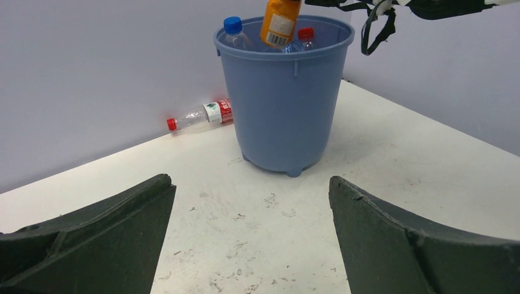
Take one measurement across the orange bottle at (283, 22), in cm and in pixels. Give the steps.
True size ≈ 5.0 cm
Opposite edges: (264, 18), (295, 25)
Apparent size = √((295 − 264)² + (25 − 18)²) = 32 px
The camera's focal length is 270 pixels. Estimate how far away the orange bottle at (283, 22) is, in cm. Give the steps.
Distance from the camera = focal length × true size / apparent size = 270 × 5.0 / 32 = 42.2 cm
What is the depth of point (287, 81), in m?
0.41
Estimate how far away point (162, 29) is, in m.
0.59
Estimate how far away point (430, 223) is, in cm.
8.2
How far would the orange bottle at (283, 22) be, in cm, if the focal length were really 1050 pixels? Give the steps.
Distance from the camera = focal length × true size / apparent size = 1050 × 5.0 / 32 = 164.1 cm
